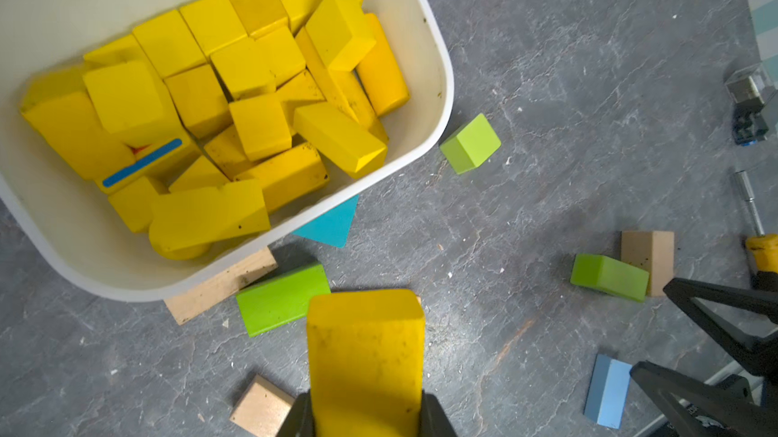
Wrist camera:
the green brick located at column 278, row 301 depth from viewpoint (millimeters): 203
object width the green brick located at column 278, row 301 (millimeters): 30
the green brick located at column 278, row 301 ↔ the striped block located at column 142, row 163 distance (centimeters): 11.4
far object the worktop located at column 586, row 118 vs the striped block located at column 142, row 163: worktop
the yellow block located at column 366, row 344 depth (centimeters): 7.5
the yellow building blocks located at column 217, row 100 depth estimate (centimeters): 19.3
